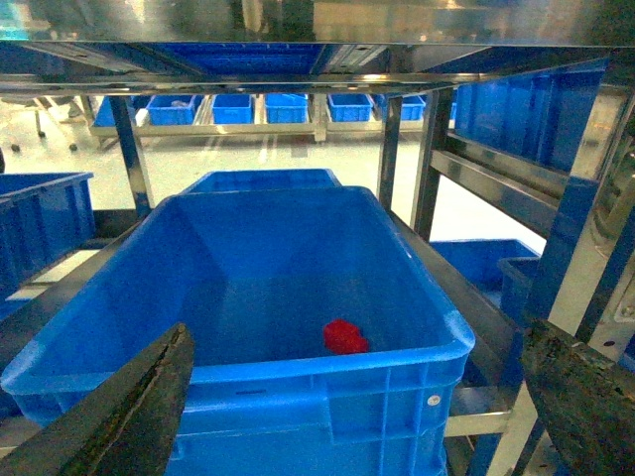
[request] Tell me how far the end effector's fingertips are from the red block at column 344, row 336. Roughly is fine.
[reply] Approximately 42 centimeters.
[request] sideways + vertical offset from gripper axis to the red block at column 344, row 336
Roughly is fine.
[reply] Right by 1 centimeter, down by 29 centimeters.
